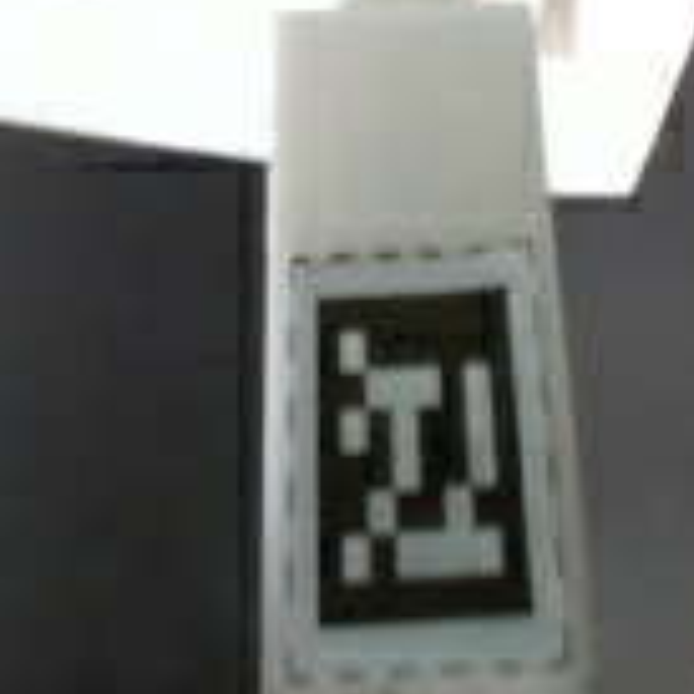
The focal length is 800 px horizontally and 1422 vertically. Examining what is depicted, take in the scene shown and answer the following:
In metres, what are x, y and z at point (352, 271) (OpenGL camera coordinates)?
(0.001, 0.004, -0.080)

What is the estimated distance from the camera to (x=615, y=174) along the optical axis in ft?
0.54

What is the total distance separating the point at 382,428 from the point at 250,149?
85 mm

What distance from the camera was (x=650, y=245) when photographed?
0.21 meters

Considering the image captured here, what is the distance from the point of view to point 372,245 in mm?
80

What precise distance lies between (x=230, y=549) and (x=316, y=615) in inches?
8.52

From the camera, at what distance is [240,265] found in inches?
8.47

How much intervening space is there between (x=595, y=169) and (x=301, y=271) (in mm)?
102

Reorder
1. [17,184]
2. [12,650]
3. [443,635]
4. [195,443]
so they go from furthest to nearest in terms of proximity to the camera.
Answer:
[12,650]
[195,443]
[17,184]
[443,635]

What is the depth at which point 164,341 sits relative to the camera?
0.23 metres

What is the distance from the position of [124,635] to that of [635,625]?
0.20 m

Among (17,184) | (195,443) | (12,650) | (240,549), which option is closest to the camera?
(17,184)

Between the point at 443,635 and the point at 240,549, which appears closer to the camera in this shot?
the point at 443,635

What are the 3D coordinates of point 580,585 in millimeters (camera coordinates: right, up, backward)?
(21, -12, -73)

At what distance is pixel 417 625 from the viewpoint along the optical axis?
72 mm

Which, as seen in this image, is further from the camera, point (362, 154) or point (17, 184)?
point (17, 184)

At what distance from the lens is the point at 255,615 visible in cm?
30.6

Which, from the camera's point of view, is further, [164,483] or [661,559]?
[661,559]

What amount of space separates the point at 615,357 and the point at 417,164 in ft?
0.56

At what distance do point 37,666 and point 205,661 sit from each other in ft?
0.21

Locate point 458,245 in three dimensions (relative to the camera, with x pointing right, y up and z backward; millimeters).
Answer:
(11, 6, -80)

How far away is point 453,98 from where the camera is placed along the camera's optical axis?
84mm

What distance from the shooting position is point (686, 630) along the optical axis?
1.056 ft
